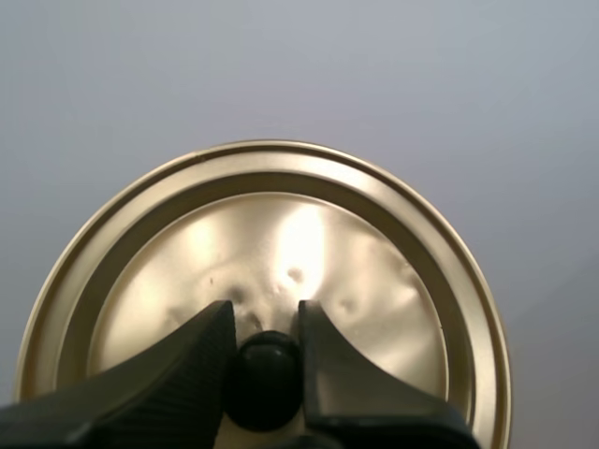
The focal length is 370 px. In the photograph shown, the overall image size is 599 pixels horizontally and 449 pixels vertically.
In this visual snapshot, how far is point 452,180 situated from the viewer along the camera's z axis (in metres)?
0.433

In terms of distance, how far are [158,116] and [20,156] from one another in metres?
0.148

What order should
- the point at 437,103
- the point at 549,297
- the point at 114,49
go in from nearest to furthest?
the point at 114,49
the point at 437,103
the point at 549,297

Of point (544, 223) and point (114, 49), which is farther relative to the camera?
point (544, 223)

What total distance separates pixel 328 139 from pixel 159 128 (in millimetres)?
181

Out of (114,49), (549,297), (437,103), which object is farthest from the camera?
(549,297)

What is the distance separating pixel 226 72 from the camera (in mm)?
375

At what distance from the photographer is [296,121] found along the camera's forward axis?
0.397 meters

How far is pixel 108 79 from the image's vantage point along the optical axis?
1.188 feet

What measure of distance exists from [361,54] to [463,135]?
150 mm

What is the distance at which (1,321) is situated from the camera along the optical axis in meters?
0.424

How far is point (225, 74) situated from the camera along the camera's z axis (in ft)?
1.231

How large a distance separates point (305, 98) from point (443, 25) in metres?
0.167

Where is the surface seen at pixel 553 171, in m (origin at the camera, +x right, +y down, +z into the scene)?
(0.305, -0.064, 0.445)

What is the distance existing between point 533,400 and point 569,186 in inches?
12.59

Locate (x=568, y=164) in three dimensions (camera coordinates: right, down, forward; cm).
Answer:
(32.4, -7.4, 44.4)

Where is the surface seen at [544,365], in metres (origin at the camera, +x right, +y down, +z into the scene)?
(0.342, 0.204, 0.518)

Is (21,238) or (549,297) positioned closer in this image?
(21,238)

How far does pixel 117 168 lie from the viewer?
0.387 m

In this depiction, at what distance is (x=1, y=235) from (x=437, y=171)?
49.5cm

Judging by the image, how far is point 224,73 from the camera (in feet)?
1.229

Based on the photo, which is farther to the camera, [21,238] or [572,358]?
[572,358]

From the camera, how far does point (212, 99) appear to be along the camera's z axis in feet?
1.252
